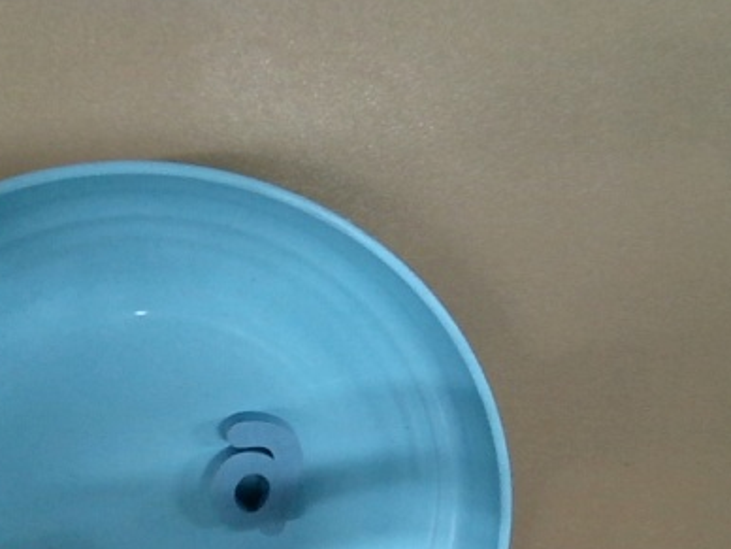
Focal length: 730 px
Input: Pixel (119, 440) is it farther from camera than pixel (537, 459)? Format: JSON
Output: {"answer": false}
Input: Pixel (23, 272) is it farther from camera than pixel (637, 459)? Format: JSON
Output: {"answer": false}
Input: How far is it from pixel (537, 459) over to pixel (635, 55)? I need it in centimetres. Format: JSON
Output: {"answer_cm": 12.3}
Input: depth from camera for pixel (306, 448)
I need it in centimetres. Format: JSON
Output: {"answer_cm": 20.8}
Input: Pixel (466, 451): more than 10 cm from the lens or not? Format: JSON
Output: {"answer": true}
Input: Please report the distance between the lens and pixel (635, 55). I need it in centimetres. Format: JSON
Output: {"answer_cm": 21.9}
